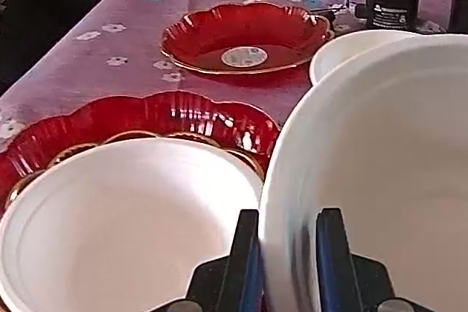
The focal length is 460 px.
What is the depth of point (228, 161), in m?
0.228
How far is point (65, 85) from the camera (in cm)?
37.7
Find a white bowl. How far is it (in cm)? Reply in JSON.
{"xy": [106, 237], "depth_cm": 21.7}
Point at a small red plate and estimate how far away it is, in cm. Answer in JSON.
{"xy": [229, 39], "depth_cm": 46.6}
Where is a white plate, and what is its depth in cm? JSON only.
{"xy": [324, 55], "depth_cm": 33.7}
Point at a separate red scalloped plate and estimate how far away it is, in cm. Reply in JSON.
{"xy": [238, 129], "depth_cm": 27.4}
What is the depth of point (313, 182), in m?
0.129
